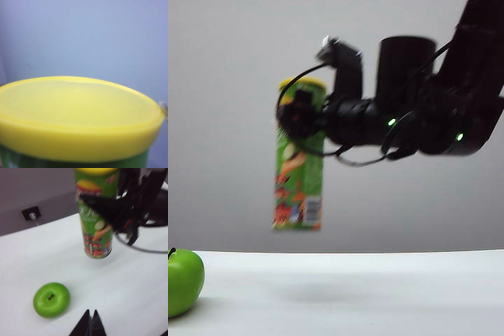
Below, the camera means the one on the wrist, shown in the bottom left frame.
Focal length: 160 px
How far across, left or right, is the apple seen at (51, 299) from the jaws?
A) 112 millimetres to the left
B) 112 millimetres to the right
A

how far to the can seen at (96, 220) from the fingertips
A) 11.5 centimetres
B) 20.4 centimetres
B

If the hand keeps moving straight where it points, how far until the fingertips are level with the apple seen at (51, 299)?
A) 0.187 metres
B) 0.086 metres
A

